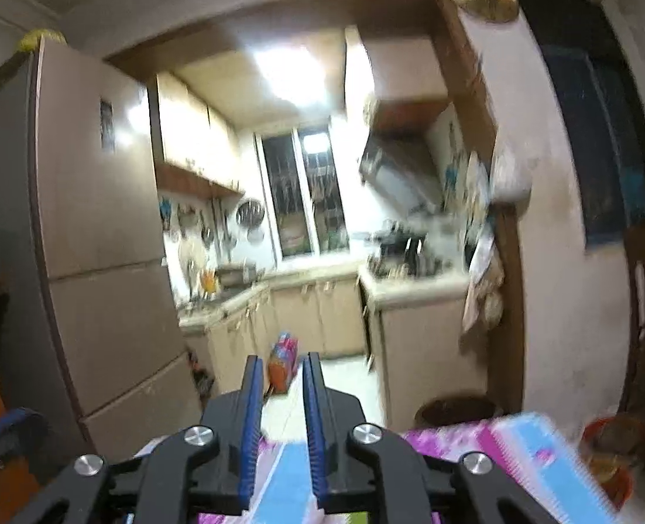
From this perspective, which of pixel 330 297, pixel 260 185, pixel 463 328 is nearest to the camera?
pixel 463 328

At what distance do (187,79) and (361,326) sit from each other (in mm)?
2381

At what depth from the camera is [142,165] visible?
112.2 cm

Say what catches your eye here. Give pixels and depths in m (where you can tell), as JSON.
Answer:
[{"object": "red bucket", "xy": [610, 448]}, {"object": "tall fridge", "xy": [95, 256], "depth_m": 0.840}]

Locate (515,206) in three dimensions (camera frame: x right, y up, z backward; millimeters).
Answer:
(750, 217, -1237)

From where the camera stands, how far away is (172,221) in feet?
8.405

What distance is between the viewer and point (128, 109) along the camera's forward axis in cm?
104.2

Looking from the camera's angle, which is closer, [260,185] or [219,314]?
[219,314]

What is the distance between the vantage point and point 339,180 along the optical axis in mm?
3537

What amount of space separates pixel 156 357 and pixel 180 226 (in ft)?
6.037

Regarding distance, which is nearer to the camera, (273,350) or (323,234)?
(273,350)

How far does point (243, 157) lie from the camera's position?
11.343 feet

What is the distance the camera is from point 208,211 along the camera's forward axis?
3.276 meters

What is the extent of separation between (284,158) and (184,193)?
1.186 meters

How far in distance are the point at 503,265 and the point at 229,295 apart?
1.845 m

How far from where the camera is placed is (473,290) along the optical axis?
1405mm

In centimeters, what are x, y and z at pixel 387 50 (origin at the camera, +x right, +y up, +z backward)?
(33.6, 102.1, -150.1)

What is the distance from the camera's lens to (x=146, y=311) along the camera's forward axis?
103.6 cm
